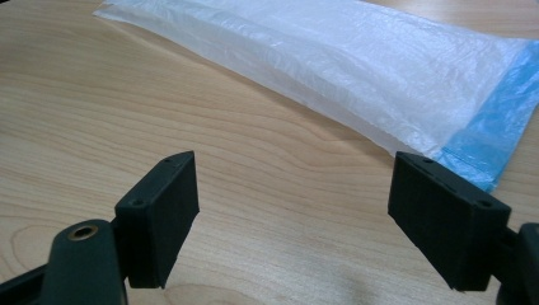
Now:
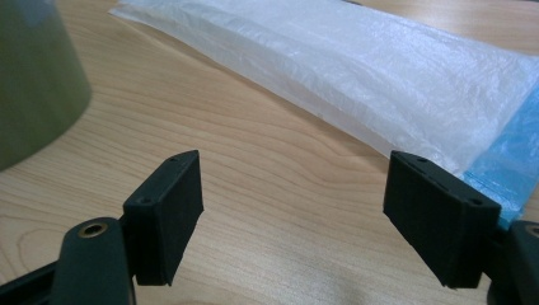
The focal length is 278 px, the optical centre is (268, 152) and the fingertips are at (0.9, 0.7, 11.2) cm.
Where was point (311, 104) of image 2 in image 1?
[296, 92]
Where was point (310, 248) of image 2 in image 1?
[299, 228]
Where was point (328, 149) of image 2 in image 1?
[313, 135]
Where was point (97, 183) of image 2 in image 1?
[88, 179]
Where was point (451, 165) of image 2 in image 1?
[430, 142]
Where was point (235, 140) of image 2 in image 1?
[222, 131]
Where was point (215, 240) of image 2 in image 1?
[205, 226]
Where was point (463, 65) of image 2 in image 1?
[442, 50]
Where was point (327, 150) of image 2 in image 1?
[312, 136]
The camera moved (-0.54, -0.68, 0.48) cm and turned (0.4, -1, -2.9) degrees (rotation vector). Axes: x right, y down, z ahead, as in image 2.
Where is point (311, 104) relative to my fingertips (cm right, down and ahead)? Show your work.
Same point in image 1: (296, 92)
Lens distortion: small
Without the rotation = (296, 92) rotated by (-0.4, 1, 2.9) degrees = (304, 96)
Shift in y = 96 - 104 = -8 px, too small to triangulate
Depth by eye ~ 22.2 cm
Right of the camera = (x - centre x) * depth / focal length = (311 - 268) * 22.2 / 278 = 3.4 cm
Down from the camera = (y - centre y) * depth / focal length = (104 - 152) * 22.2 / 278 = -3.8 cm
Offset = (right, down, depth) - fingertips = (3.4, -3.8, 22.2) - (0.9, 0.7, 11.2) = (2.5, -4.5, 11.0) cm
If I closed now, would that point be between the fingertips? no
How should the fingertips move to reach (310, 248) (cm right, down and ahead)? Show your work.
Same point in image 1: (299, 228)
Lens distortion: small
Without the rotation = (299, 228) rotated by (-0.4, 1, 2.9) degrees = (300, 232)
Shift in y = 232 - 248 = -16 px
Pixels from centre = 232 - 152 = 80 px
Depth = (focal length * move down - pixels from centre * move ahead) / shift = (278 * (-0.68) - 80 * 0.48) / (-16) = (-189.04 - 38.4) / (-16) = -227.44 / (-16) = 14.2 cm
Right of the camera = (x - centre x) * depth / focal length = (310 - 268) * 14.2 / 278 = 2.1 cm
Down from the camera = (y - centre y) * depth / focal length = (248 - 152) * 14.2 / 278 = 4.9 cm
Offset = (right, down, depth) - fingertips = (2.1, 4.9, 14.2) - (0.9, 0.7, 11.2) = (1.2, 4.2, 3.0) cm
If I closed now, would that point be between the fingertips? no
